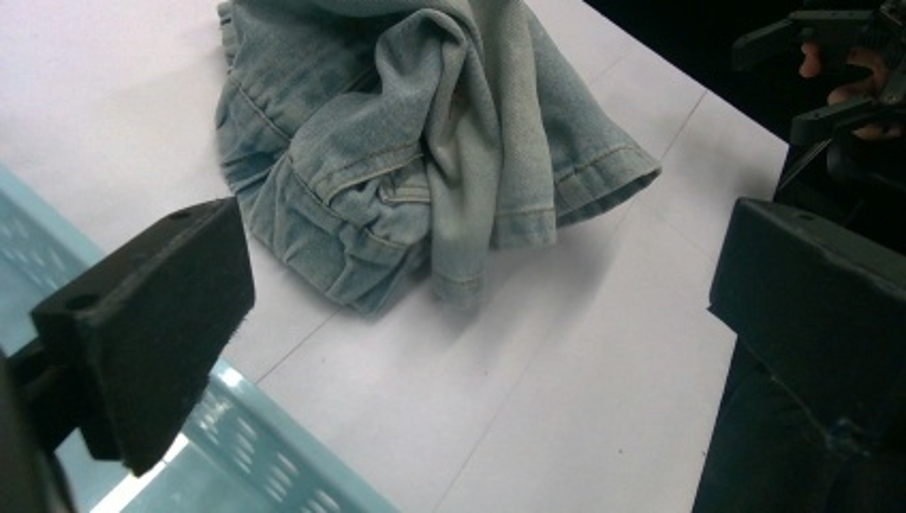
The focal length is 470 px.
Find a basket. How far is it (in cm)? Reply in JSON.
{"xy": [225, 475], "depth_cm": 17.4}
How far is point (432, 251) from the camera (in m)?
0.22
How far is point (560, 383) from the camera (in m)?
0.25
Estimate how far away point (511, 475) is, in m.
0.21
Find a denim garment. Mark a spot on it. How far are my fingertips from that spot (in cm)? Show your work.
Where the fingertips would meet: pixel (473, 236), depth ~ 10.8 cm
Denim garment: pixel (368, 178), depth ~ 19.6 cm
Ahead = object depth - fingertip depth = 19.6 - 10.8 = 8.8 cm
Right of the fingertips ~ -4.0 cm
Down from the fingertips ~ -2.8 cm
Distance = sqrt(ahead**2 + right**2 + down**2) = sqrt(8.8**2 + (-4.0)**2 + (-2.8)**2) = 10.1 cm
